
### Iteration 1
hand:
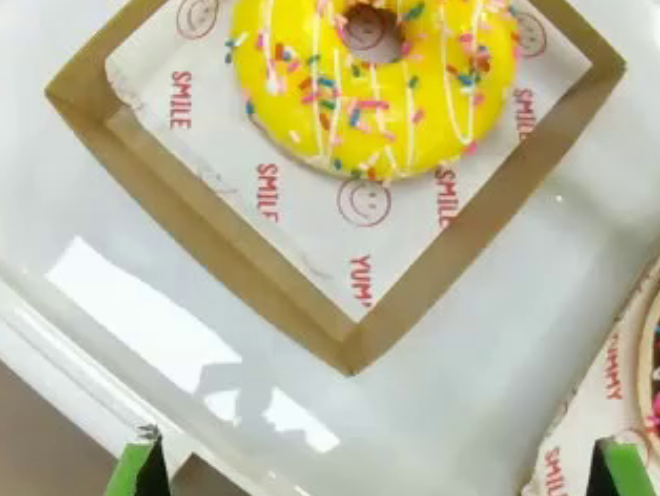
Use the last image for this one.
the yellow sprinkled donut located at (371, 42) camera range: 24.5 cm

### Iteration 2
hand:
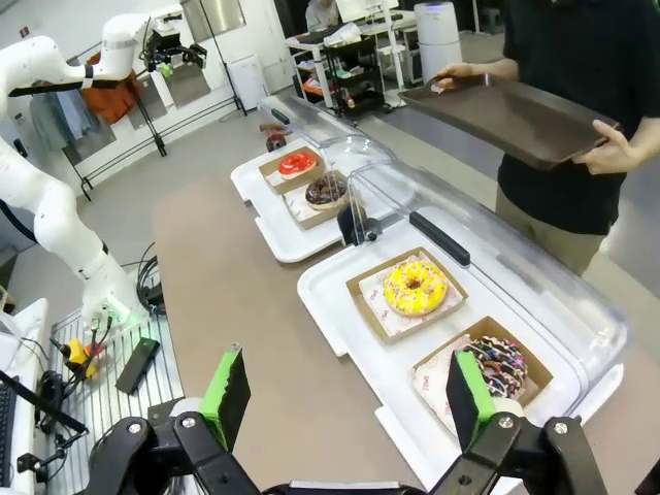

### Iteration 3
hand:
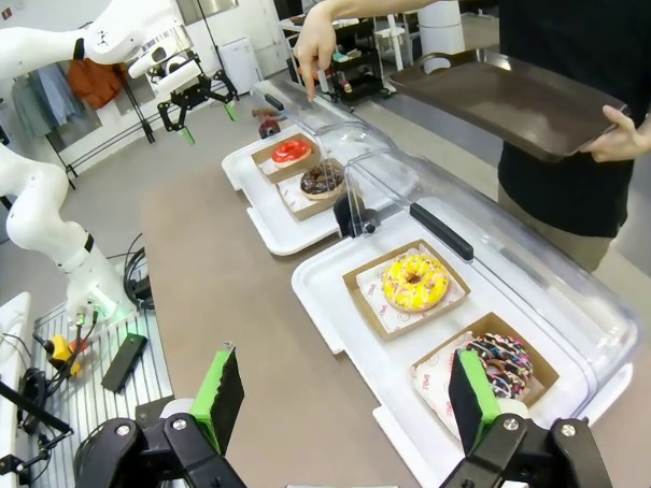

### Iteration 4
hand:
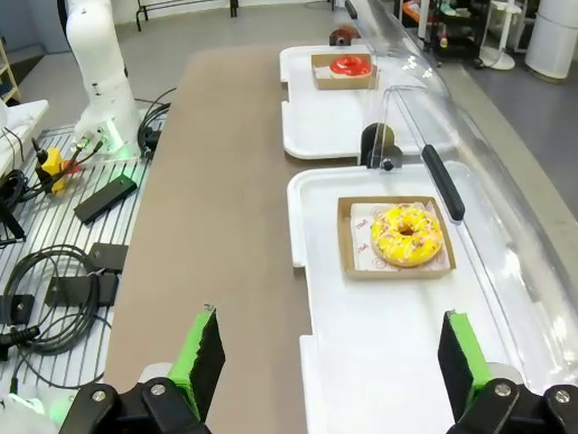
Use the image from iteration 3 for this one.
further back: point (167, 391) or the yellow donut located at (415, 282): point (167, 391)
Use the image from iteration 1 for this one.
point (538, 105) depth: 25.5 cm
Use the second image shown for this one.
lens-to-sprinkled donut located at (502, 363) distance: 41.8 cm
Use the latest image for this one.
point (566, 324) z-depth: 26.1 cm
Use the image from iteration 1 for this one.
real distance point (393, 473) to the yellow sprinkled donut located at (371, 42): 14.1 cm
